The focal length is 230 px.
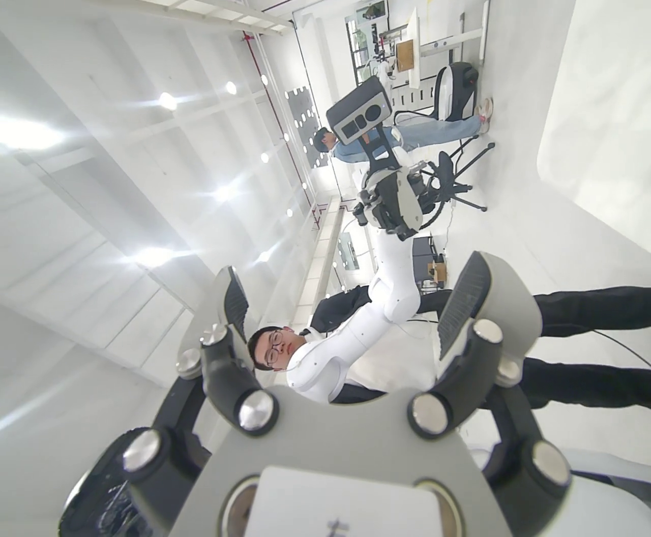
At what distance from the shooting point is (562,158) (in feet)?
1.294

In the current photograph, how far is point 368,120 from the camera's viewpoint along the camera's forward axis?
0.820 feet

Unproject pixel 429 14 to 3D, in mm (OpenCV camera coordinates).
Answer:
(1277, -3584, 3432)

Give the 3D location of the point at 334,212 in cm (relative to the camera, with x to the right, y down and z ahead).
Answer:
(-31.0, -109.9, 654.7)

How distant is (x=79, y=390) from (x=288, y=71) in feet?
22.981

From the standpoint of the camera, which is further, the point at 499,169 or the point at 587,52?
the point at 499,169

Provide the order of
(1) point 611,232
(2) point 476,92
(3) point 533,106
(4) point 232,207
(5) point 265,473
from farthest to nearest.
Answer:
(4) point 232,207
(2) point 476,92
(3) point 533,106
(1) point 611,232
(5) point 265,473

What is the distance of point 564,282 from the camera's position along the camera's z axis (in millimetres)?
1402

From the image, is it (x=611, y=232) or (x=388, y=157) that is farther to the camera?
(x=611, y=232)

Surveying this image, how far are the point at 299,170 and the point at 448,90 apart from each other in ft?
14.886

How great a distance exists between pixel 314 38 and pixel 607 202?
6759mm

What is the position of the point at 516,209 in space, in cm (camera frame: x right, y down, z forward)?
(140.5, -33.8, 184.9)

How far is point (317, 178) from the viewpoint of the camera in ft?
21.454

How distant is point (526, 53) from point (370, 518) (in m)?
2.364

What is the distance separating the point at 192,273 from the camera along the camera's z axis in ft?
13.134

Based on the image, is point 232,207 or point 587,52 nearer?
point 587,52

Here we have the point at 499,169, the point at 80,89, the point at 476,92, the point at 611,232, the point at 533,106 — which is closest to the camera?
the point at 611,232

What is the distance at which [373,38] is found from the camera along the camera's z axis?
490.9 centimetres

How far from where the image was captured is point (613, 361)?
1102mm

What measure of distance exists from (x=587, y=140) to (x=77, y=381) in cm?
514.1

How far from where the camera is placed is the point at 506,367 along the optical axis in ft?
0.233

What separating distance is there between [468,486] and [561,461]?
32 millimetres

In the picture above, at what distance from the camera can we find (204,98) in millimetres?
4042
